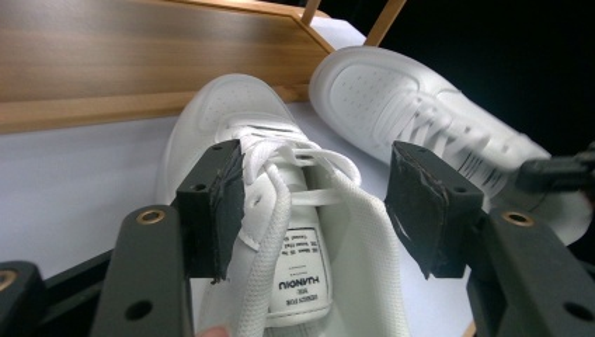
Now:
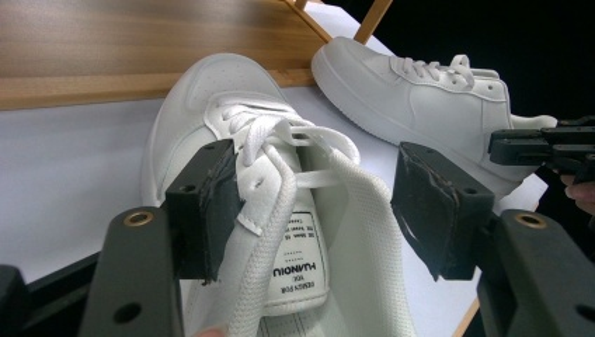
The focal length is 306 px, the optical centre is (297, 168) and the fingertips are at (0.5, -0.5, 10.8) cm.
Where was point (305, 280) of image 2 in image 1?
[309, 293]
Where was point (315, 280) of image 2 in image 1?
[318, 293]
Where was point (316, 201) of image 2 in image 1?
[320, 218]
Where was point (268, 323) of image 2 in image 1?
[275, 334]
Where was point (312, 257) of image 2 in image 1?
[315, 271]
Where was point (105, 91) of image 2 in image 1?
[122, 111]
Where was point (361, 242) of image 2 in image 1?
[361, 257]
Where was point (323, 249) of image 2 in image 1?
[326, 263]
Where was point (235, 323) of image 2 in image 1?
[240, 333]
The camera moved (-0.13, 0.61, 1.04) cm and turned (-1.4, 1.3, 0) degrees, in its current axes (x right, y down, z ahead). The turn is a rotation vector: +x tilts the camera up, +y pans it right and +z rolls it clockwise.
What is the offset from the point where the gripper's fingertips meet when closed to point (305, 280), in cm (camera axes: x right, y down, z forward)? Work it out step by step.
Same point in image 1: (309, 293)
Lens distortion: small
Without the rotation = (309, 293) rotated by (1.4, -1.3, 0) degrees = (302, 284)
Parallax in y = 284 − 280 = 4 px, too small to triangulate
Estimated depth ≈ 14.0 cm
Right of the camera = (x − centre x) × depth / focal length = (305 − 297) × 14.0 / 306 = 0.4 cm
Down from the camera = (y − centre y) × depth / focal length = (280 − 168) × 14.0 / 306 = 5.1 cm
Offset = (right, down, depth) − fingertips = (0.4, 5.1, 14.0) − (0.5, -0.5, 10.8) = (-0.1, 5.6, 3.2) cm
Is that point where the fingertips would close? no
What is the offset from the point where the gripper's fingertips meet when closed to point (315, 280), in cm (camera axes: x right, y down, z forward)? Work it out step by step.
Same point in image 1: (318, 293)
Lens distortion: small
Without the rotation = (318, 293) rotated by (1.4, -1.3, 0) degrees = (311, 284)
Parallax in x = 311 − 315 = -4 px, too small to triangulate
Estimated depth ≈ 14.3 cm
Right of the camera = (x − centre x) × depth / focal length = (315 − 297) × 14.3 / 306 = 0.8 cm
Down from the camera = (y − centre y) × depth / focal length = (280 − 168) × 14.3 / 306 = 5.2 cm
Offset = (right, down, depth) − fingertips = (0.8, 5.2, 14.3) − (0.5, -0.5, 10.8) = (0.3, 5.7, 3.5) cm
Is that point where the fingertips would close? no
